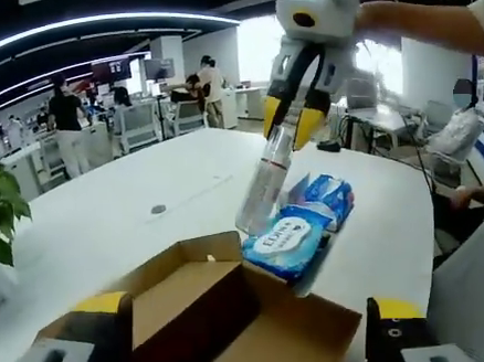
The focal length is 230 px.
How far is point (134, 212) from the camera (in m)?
0.546
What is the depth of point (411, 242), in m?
0.384
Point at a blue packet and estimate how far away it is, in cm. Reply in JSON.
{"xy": [285, 249], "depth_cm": 33.8}
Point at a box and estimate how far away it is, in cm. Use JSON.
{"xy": [233, 354], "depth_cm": 23.6}
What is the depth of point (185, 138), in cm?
114.6
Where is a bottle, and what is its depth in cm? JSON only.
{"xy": [273, 168], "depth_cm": 23.9}
